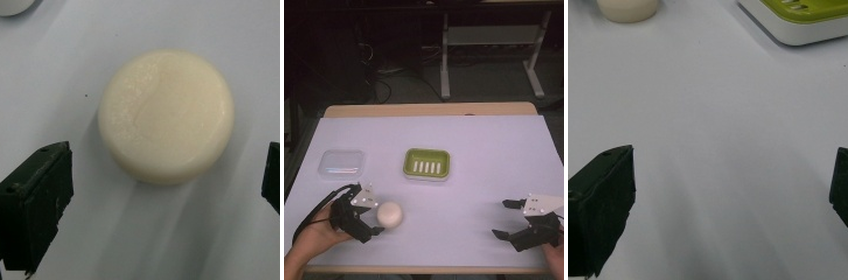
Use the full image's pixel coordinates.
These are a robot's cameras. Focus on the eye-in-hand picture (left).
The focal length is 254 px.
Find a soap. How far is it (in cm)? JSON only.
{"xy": [165, 114], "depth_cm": 11.4}
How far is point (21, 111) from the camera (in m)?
0.164
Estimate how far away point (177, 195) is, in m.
0.144
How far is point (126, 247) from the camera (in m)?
0.140
